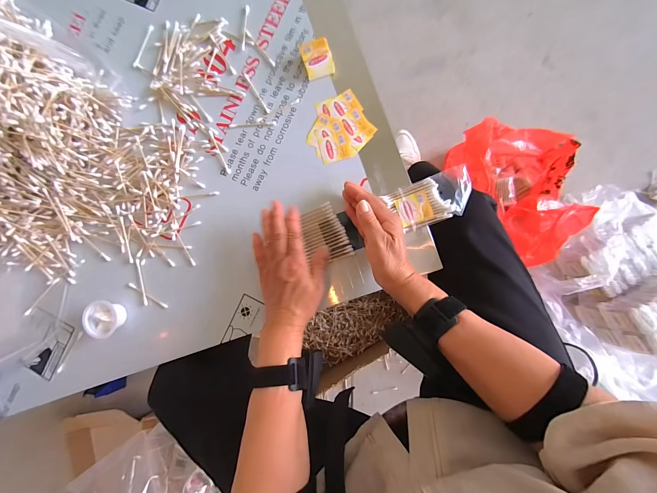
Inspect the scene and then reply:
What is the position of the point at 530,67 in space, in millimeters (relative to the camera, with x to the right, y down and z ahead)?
(603, -534, 837)

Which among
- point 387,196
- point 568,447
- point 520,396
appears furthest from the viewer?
point 387,196

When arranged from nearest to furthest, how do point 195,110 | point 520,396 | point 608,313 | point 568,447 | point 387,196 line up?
point 568,447 < point 520,396 < point 387,196 < point 195,110 < point 608,313

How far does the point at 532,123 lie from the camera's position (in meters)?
0.829

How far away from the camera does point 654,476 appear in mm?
167

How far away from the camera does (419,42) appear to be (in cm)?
86.6

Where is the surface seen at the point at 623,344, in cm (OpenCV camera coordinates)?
(65.7, 21.9, 62.5)

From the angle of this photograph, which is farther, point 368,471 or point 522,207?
point 522,207

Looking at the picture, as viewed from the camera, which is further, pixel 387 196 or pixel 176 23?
pixel 176 23

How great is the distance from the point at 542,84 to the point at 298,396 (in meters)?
1.074

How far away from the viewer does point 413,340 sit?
326 mm

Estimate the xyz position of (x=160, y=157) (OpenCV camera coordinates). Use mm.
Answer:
(-260, -138, 436)

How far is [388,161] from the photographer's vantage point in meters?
0.409

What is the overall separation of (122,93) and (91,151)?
0.338 feet

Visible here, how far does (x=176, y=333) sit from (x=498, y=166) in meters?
0.855

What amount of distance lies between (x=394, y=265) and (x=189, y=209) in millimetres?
324

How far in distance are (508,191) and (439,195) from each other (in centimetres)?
47.4

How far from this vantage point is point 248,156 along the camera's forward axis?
0.433 metres

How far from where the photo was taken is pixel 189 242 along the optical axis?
43.4 cm

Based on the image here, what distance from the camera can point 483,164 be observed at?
62.1cm

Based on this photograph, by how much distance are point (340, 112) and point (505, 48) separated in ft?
2.542

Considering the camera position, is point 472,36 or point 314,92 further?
point 472,36

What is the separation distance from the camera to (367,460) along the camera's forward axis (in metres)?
0.304
